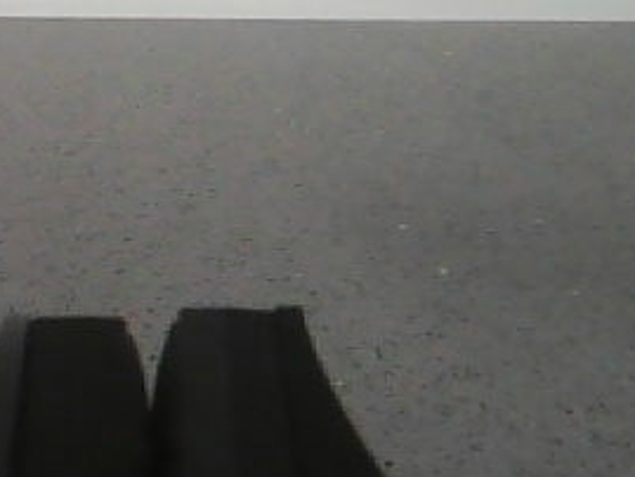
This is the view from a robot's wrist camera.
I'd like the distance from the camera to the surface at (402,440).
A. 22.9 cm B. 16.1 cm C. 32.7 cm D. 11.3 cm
C
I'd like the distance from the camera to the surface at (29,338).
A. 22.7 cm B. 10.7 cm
B
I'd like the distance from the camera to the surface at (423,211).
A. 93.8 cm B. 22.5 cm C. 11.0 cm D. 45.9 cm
D
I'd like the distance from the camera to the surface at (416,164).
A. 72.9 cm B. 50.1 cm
B
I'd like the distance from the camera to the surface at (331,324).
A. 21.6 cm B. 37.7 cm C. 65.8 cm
B
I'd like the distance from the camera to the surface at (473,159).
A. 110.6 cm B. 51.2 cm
B
